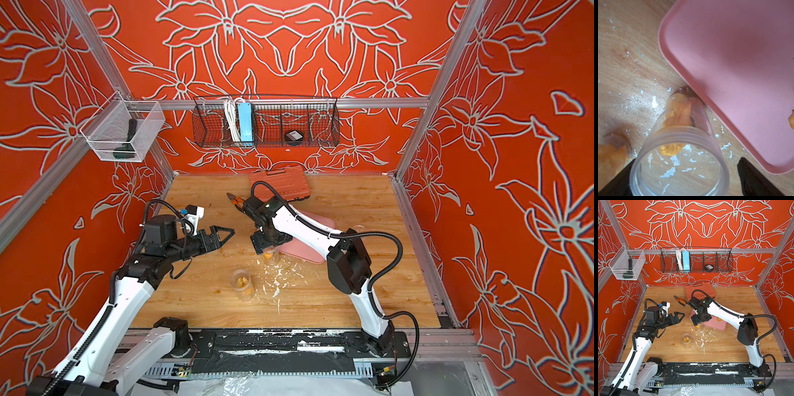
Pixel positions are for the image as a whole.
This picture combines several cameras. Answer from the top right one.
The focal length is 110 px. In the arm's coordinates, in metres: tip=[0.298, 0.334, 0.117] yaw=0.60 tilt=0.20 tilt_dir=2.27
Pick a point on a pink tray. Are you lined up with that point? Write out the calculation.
Pink tray: at (741, 52)
Where the gripper would land: (691, 115)
Offset right in the picture ~ 0.070 m
Offset up in the picture ~ 0.092 m
Picture right, in the arm's axes = (cos(yaw), sin(yaw)) = (cos(0.60), sin(0.60)) = (0.825, 0.565)
Picture up, in the arm's axes = (-sin(yaw), cos(yaw)) = (-0.565, 0.825)
Move = offset right * picture right + offset up * picture up = 0.070 * (0.825, 0.565) + 0.092 * (-0.565, 0.825) = (0.006, 0.115) m
Target = tip + move = (0.298, 0.334) + (0.006, 0.115) = (0.304, 0.449) m
Length of the move = sqrt(0.006**2 + 0.115**2) = 0.115 m
Lined up (within 0.02 m)? 0.115 >= 0.02, so no
